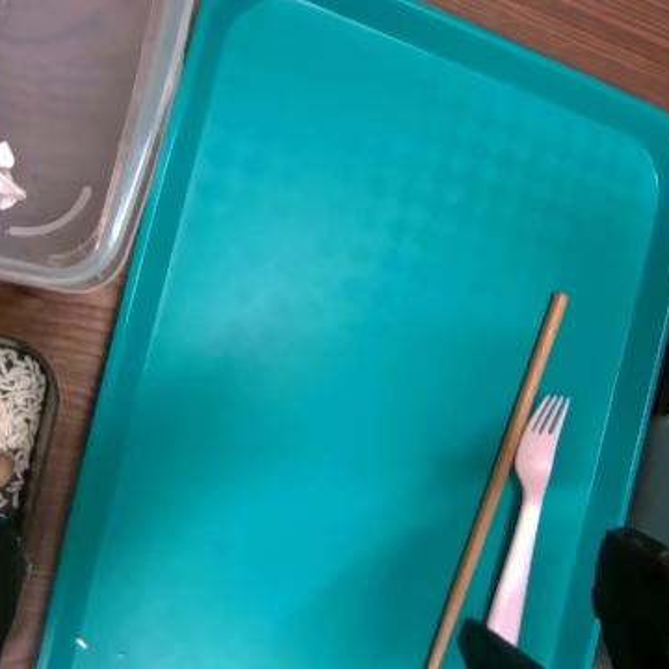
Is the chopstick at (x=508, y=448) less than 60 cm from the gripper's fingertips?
Yes.

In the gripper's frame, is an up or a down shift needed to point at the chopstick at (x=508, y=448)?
Down.

